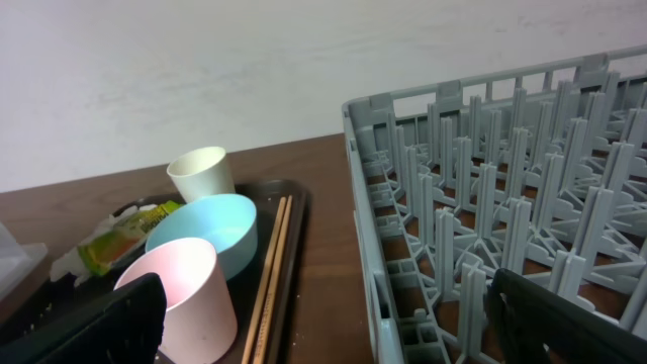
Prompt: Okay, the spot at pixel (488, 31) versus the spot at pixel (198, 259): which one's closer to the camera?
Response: spot at pixel (198, 259)

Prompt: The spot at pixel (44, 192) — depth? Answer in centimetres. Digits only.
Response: 65.1

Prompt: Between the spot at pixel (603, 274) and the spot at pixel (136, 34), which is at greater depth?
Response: spot at pixel (136, 34)

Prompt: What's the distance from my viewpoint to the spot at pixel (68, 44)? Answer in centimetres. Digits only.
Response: 54.9

